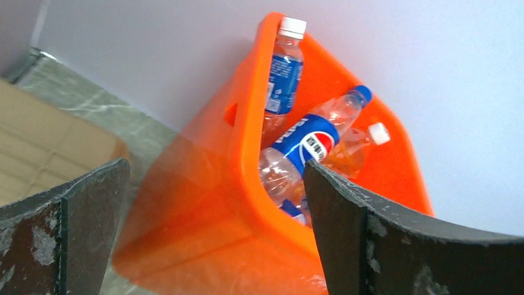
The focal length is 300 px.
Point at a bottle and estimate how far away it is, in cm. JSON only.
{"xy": [309, 139], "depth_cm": 36.8}
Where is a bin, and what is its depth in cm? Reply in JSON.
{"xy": [210, 242], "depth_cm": 28.8}
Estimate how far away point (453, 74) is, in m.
0.50
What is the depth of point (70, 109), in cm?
56.2
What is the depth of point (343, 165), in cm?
44.9
